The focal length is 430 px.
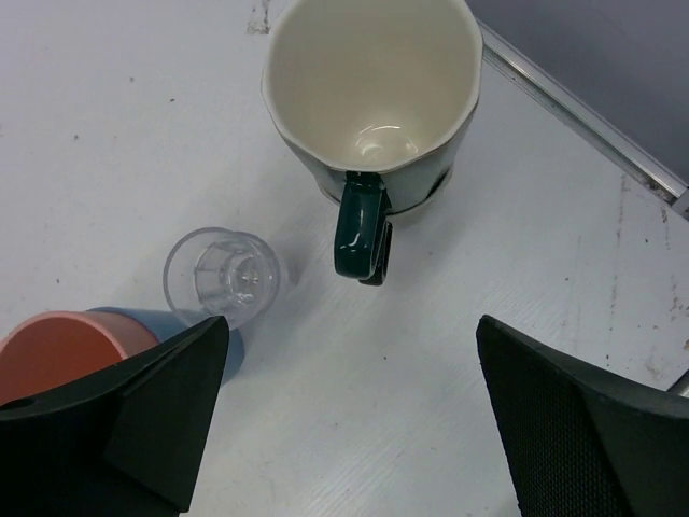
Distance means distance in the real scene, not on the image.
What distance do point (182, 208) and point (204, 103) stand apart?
9.5 cm

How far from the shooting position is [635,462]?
6.7 centimetres

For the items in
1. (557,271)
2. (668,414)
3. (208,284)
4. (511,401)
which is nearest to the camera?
(668,414)

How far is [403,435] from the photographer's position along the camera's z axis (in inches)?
13.23

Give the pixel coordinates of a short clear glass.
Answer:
(223, 275)

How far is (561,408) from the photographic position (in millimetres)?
91

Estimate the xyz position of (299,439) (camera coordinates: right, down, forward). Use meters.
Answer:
(-0.044, 0.144, 0.347)

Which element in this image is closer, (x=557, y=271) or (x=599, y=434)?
(x=599, y=434)

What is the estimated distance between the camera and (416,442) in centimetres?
33.5

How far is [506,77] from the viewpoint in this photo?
34.2 cm

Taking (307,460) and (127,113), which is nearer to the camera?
(307,460)

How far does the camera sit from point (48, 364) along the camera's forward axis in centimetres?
23.6

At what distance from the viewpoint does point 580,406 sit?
83 mm

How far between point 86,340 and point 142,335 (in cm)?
5.9

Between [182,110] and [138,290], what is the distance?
6.51 inches

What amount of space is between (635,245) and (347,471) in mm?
287

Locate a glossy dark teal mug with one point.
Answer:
[371, 97]

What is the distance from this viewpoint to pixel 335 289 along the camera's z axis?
1.146 ft

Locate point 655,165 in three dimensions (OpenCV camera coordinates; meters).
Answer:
(0.237, -0.079, 0.329)
